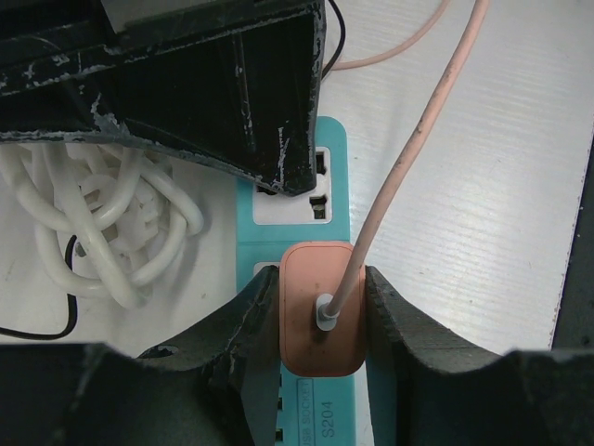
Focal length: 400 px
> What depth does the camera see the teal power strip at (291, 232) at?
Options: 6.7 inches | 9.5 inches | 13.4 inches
6.7 inches
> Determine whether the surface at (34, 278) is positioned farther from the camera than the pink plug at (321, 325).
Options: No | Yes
Yes
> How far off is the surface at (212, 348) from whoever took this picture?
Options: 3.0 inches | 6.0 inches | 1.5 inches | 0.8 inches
3.0 inches
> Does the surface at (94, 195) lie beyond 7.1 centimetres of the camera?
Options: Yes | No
Yes
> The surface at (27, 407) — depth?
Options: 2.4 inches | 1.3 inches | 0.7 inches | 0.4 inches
1.3 inches
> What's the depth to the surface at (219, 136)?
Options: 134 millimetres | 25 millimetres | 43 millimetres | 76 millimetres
134 millimetres
